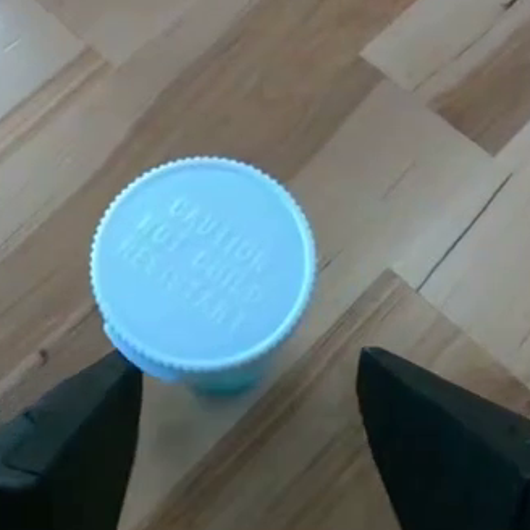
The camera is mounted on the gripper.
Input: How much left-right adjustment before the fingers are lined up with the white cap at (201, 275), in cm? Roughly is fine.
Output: left 1 cm
